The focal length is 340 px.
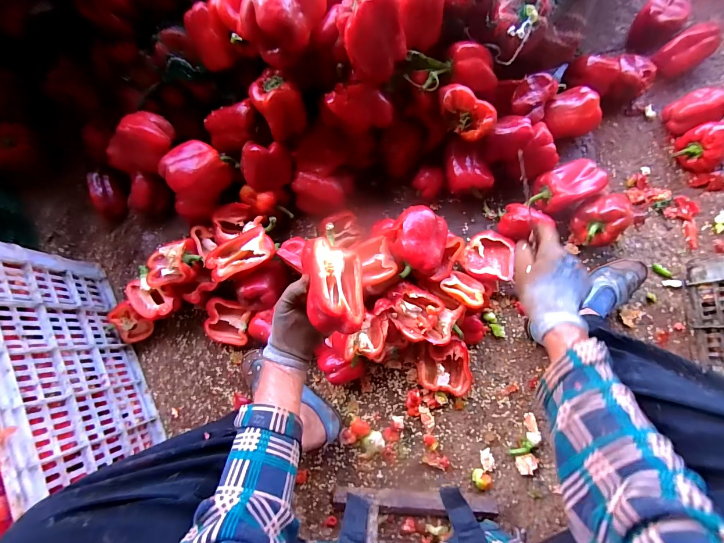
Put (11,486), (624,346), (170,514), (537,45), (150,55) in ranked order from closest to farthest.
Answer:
(170,514) → (11,486) → (624,346) → (537,45) → (150,55)

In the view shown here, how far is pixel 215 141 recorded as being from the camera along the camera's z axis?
65.5cm

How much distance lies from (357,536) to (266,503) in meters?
0.139

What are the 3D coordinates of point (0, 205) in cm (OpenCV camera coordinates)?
(-79.3, -14.5, 73.9)

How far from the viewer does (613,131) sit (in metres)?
0.735

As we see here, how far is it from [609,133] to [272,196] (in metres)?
0.736

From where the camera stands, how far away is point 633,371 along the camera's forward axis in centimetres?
46.7

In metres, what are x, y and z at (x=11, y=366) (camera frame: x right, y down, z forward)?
(-0.489, 0.133, 0.469)

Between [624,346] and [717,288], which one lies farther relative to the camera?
[717,288]

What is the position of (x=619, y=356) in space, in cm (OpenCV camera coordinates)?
(37.5, 12.3, 49.0)

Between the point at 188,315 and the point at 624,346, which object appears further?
the point at 188,315

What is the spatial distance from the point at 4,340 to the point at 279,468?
442mm

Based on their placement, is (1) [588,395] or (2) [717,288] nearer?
(1) [588,395]

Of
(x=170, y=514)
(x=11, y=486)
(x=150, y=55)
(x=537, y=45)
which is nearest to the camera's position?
(x=170, y=514)

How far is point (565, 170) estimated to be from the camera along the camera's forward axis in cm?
65.5

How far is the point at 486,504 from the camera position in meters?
0.613

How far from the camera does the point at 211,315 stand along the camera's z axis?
679 millimetres

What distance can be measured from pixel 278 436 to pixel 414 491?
0.391m

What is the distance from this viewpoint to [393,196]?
716mm

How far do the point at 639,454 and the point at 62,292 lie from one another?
2.841 feet

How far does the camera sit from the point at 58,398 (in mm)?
517

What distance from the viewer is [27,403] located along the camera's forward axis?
1.537 ft

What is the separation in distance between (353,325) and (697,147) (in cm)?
79.5
